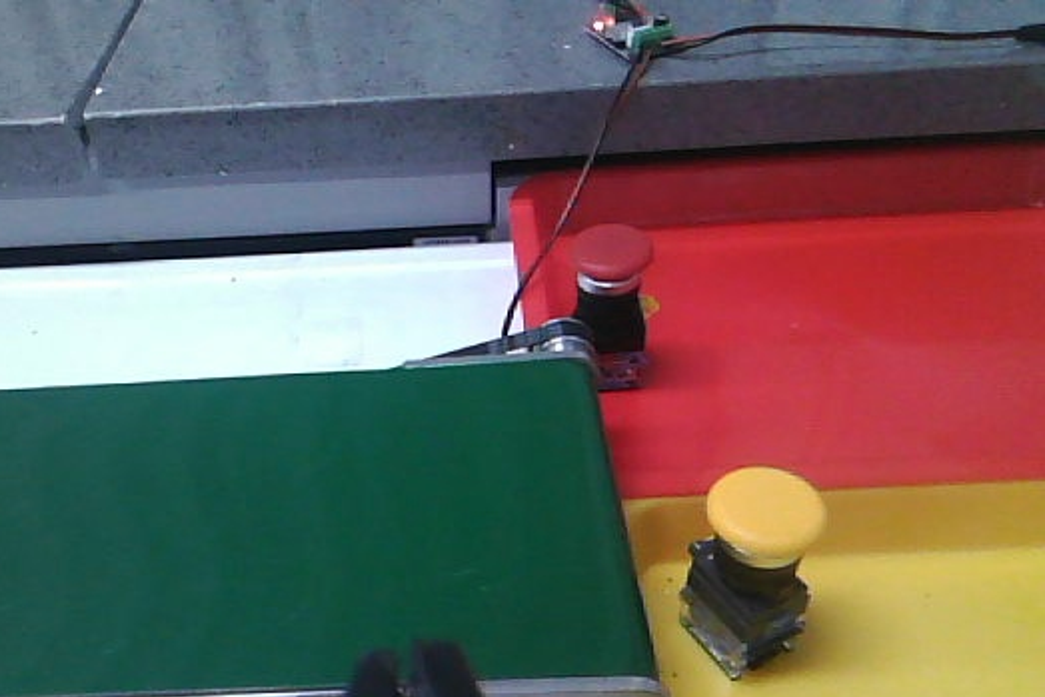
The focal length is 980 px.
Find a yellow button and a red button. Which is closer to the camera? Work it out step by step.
Yellow button: at (762, 508), depth ~ 32.7 cm
Red button: at (612, 254), depth ~ 43.8 cm
Compare the depths: 32.7 < 43.8
Closer: yellow button
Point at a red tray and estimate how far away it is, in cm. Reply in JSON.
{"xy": [848, 348], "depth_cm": 49.4}
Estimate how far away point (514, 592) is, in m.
0.323
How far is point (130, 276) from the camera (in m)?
0.592
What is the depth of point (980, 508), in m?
0.390
